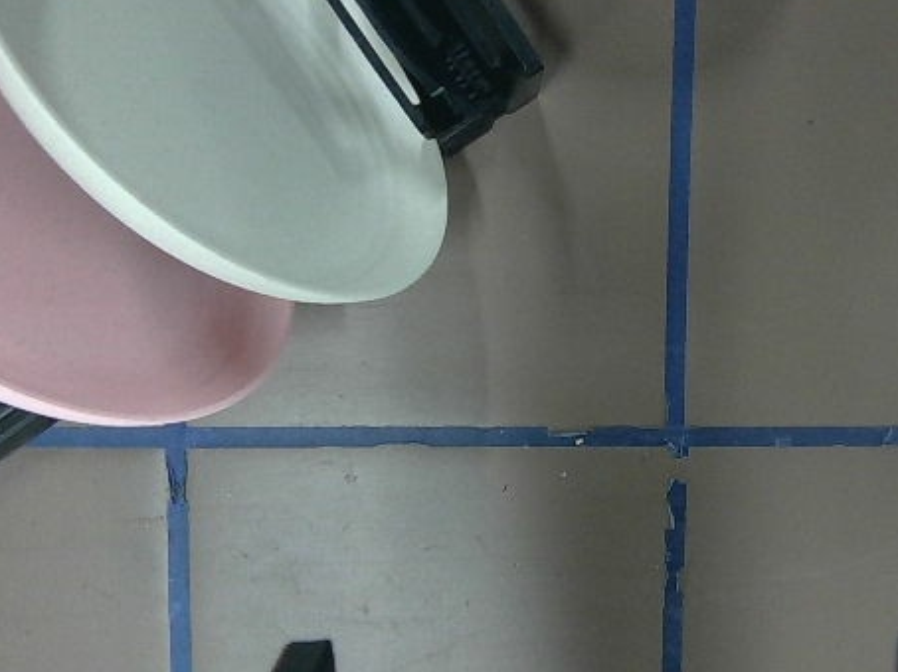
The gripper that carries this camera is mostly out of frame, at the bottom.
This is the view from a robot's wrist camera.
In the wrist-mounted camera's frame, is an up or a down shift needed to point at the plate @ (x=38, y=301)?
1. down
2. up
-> 2. up
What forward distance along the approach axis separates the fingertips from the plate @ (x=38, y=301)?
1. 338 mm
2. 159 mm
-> 2. 159 mm
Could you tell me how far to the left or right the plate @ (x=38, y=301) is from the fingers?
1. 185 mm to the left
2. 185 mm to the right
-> 1. 185 mm to the left
